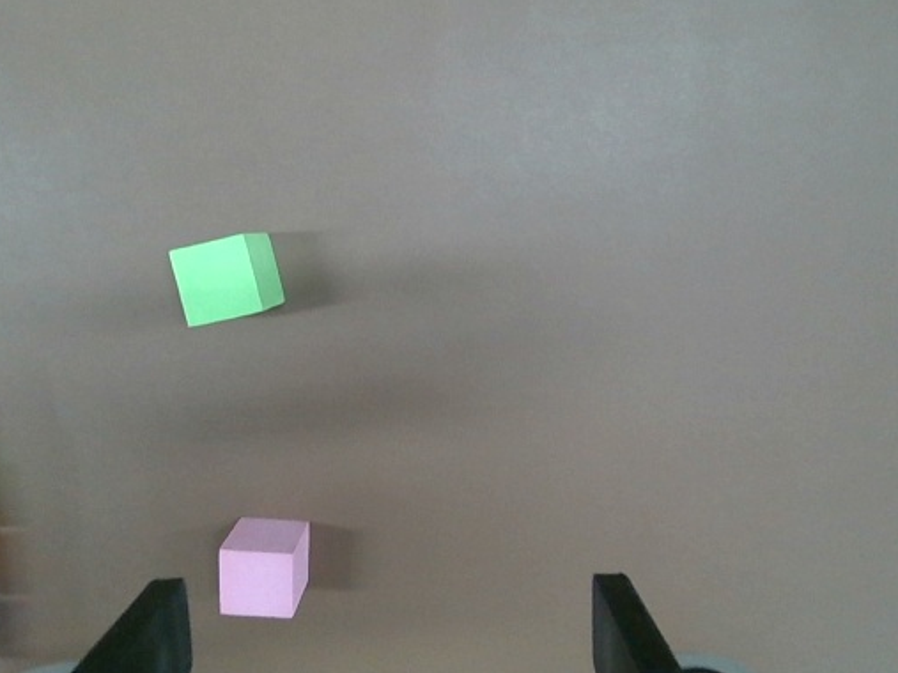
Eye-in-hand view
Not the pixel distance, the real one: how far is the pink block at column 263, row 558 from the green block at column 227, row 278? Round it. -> approx 23 cm
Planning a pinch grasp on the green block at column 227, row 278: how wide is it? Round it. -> 8 cm
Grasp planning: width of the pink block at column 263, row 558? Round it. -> About 7 cm, judging by the image.
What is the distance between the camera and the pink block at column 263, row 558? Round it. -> Roughly 56 cm.
